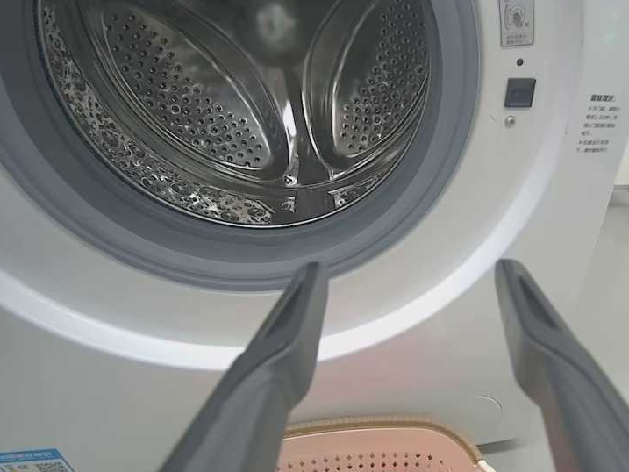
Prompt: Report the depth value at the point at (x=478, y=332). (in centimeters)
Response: 42.7 centimeters

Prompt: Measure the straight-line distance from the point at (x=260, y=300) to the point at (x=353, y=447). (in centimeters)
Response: 19.5 centimeters

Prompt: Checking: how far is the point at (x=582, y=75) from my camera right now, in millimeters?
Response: 270 millimeters

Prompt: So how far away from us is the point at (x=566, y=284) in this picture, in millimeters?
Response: 378 millimeters

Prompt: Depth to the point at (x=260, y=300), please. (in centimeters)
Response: 40.4 centimeters

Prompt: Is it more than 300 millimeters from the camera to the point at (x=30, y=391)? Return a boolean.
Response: true

